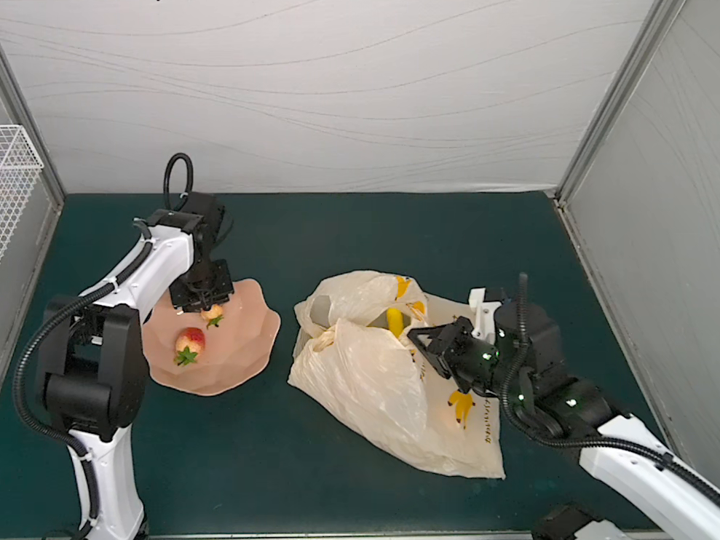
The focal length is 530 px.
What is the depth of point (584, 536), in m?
0.641
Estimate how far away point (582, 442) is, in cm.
54.7
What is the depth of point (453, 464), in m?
0.835
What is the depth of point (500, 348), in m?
0.625
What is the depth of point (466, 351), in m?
0.698
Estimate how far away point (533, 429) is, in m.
0.570
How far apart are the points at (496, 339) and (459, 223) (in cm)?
61.7
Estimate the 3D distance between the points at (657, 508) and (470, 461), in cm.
32.6
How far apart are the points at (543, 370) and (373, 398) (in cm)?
24.3
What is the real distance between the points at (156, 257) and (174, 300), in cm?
24.2
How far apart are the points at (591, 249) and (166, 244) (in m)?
0.997
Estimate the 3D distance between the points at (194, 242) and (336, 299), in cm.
32.7
